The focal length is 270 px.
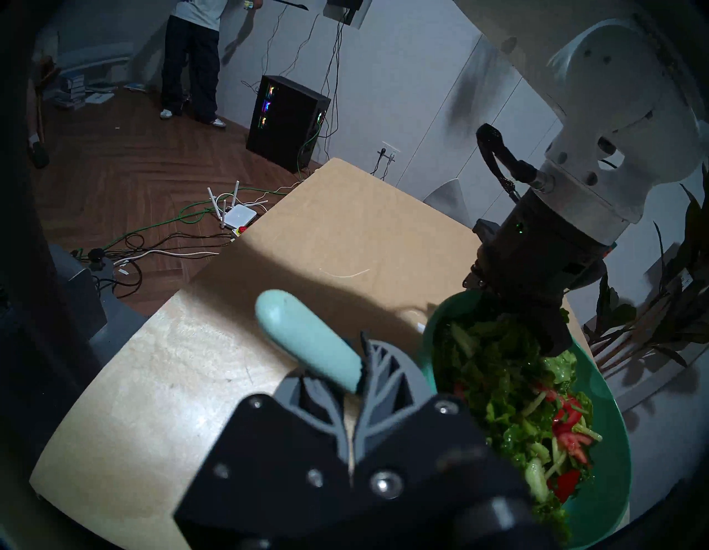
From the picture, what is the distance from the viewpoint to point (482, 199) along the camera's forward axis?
231.0cm

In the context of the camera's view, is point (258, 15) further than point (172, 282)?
Yes

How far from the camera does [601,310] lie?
103.4 cm

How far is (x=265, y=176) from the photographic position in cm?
187.2

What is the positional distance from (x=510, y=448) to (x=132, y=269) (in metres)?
1.279

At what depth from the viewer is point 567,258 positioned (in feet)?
0.554

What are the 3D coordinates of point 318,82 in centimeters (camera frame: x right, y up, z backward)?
(-26.5, 155.4, -201.4)

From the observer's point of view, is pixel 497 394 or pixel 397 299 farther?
pixel 397 299

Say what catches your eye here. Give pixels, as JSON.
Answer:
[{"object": "mint-green spoon", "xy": [307, 341]}]

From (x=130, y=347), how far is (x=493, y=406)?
0.263 metres

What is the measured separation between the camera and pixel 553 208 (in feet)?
0.535

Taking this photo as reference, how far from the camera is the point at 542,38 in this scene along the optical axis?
11.5 cm

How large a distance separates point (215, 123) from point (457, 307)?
2.569 meters

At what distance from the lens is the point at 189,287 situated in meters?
0.218

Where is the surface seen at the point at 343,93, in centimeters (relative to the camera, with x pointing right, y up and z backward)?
(-6.0, 146.0, -203.4)

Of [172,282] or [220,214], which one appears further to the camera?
[220,214]

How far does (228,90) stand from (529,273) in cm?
286.1

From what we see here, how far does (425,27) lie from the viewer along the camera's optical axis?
162.4 centimetres
